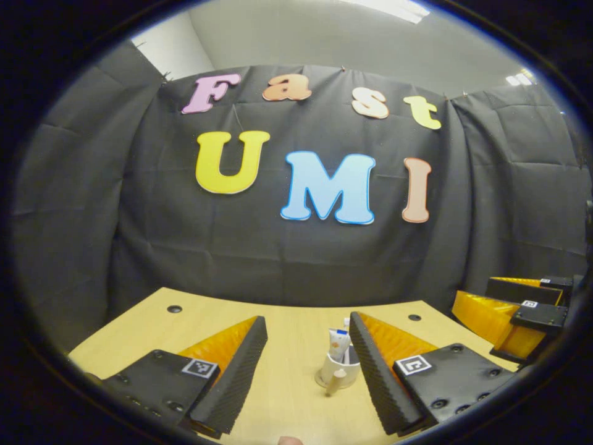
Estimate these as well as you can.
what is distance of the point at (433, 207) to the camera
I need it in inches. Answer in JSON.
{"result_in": 27.3}
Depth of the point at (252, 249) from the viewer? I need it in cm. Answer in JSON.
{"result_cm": 72.3}
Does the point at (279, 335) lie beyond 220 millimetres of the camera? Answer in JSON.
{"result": true}
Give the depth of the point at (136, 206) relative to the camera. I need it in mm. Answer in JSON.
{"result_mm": 709}
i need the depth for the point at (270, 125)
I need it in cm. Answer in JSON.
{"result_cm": 70.8}
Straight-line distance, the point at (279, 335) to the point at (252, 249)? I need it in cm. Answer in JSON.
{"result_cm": 36.9}
